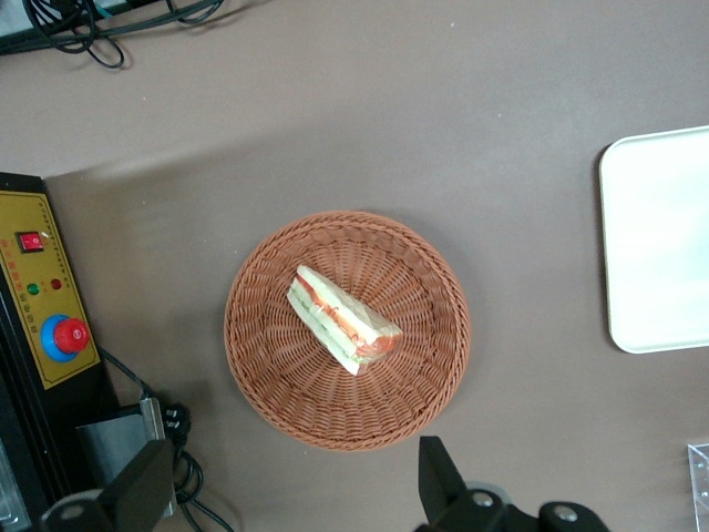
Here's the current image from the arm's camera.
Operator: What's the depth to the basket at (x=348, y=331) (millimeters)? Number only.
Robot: 452
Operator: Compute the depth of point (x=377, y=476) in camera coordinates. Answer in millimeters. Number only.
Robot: 586
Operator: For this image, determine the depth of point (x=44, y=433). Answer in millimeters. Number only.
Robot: 466
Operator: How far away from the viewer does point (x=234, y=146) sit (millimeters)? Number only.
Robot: 549
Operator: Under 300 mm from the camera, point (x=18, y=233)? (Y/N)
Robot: N
